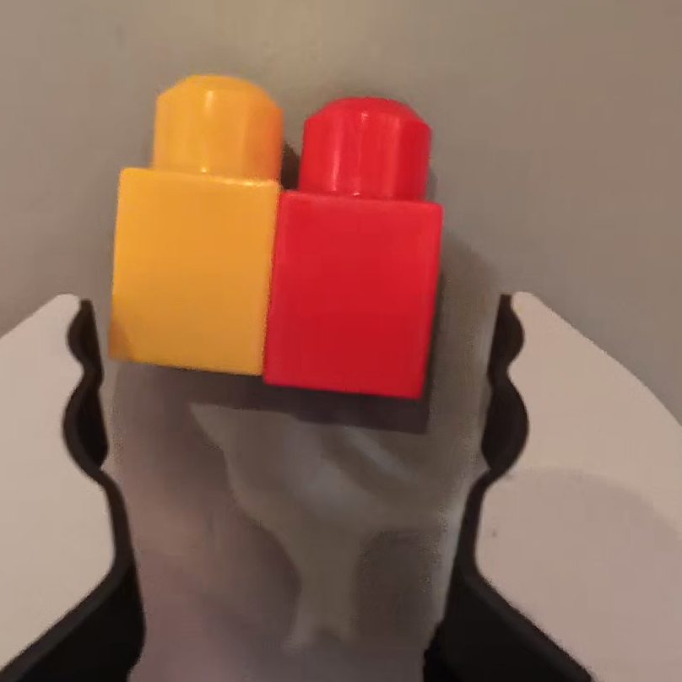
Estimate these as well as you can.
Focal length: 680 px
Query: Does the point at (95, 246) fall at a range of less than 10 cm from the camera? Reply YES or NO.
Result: NO
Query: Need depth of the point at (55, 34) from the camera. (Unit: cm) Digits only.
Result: 15.7
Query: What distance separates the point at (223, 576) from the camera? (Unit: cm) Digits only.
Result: 16.7
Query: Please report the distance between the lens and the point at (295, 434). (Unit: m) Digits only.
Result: 0.165
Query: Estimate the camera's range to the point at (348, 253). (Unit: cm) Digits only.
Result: 12.8
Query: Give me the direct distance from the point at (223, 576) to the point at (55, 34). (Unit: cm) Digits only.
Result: 13.7
